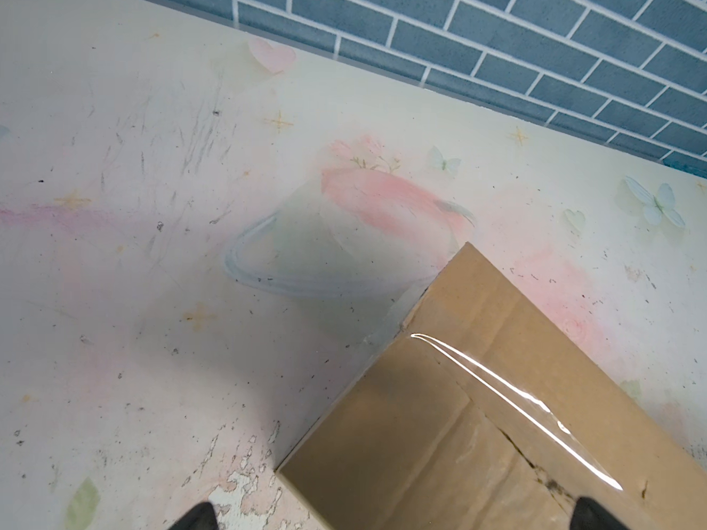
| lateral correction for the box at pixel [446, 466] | Right. |
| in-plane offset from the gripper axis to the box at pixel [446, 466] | Right by 22 mm; down by 25 mm. |
